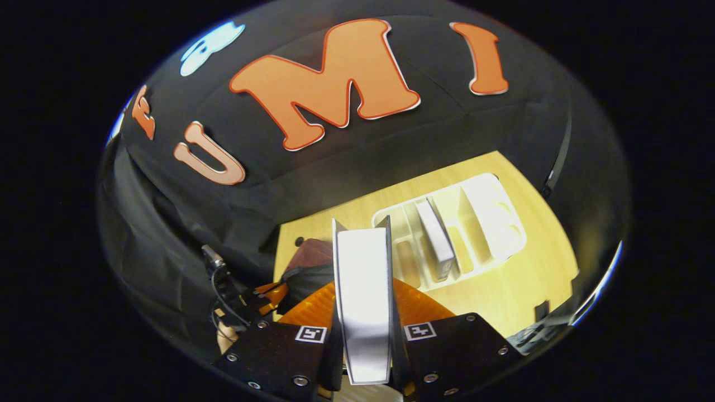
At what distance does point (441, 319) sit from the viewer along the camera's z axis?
0.065m

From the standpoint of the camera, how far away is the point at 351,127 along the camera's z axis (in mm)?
406

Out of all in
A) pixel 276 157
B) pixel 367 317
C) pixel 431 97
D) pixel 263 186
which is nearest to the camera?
pixel 367 317

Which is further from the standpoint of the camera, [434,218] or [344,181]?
[344,181]

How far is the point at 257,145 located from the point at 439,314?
0.516 m

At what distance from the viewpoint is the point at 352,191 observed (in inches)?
27.29

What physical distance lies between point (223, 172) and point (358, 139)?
43.4 centimetres

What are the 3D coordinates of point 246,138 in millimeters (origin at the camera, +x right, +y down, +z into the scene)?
(-291, -199, 370)

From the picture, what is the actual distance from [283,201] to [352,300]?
62.0 centimetres

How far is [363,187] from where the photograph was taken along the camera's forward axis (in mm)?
684

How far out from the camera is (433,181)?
680 mm

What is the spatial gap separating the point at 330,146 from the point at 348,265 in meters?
0.419

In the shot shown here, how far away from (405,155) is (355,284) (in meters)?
0.525

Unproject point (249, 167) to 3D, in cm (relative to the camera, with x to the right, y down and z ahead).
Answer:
(-32.8, -13.2, 46.3)

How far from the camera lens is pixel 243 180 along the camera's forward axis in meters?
0.496

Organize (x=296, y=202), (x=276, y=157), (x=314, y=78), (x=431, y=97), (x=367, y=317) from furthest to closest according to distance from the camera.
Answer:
(x=296, y=202) > (x=276, y=157) > (x=431, y=97) > (x=314, y=78) > (x=367, y=317)

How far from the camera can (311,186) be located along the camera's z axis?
23.71 inches

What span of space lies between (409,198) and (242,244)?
0.792 m

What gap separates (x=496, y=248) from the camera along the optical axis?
0.314m

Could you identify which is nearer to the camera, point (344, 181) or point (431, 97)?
point (431, 97)

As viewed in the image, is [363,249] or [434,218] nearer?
[363,249]

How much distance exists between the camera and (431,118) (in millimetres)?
398

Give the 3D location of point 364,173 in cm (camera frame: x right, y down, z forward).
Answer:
(2.2, -12.4, 59.3)
